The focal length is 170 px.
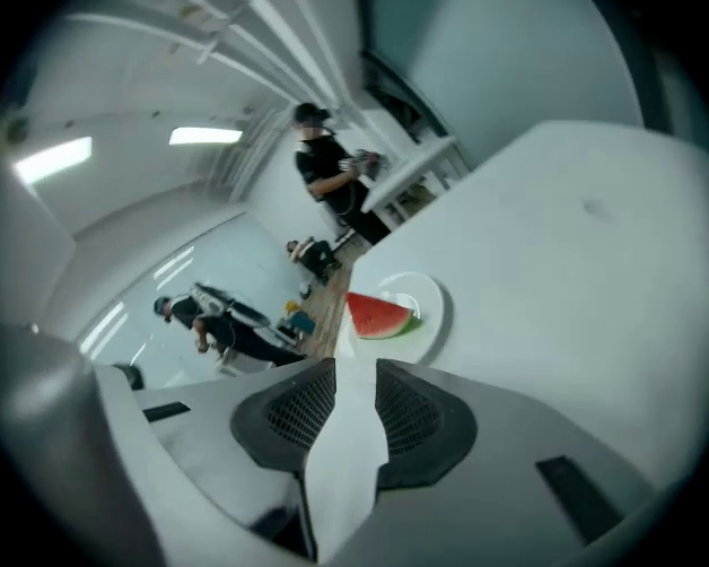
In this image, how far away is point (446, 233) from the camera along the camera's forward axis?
24.7 centimetres

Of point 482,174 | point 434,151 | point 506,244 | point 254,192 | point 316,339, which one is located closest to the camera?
point 506,244

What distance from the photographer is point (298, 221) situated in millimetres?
3663

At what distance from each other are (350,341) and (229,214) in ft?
13.73

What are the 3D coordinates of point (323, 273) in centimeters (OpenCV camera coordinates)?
(-60.7, -18.7, 330.0)

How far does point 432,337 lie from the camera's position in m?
0.17

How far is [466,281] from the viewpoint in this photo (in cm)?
17.3

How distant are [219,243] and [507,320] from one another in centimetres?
374.5

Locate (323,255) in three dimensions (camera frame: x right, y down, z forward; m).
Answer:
(-0.601, -0.534, 3.241)

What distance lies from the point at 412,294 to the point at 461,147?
1.81 meters

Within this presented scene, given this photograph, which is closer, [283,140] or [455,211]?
[455,211]

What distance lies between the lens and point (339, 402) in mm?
192

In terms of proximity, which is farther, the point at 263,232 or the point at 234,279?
the point at 263,232

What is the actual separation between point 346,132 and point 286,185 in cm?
163.5

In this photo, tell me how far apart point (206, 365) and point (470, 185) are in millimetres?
2918

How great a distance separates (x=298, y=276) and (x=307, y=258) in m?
0.85

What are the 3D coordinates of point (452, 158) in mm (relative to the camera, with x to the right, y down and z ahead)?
(485, -617, 662)

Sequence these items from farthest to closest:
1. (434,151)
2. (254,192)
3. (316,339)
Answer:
(254,192) → (316,339) → (434,151)

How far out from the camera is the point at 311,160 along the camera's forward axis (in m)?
0.95

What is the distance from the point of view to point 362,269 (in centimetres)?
39.6

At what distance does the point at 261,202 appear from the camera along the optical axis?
3.48 meters

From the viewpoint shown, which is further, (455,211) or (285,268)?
(285,268)

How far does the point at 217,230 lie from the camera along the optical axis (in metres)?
2.70
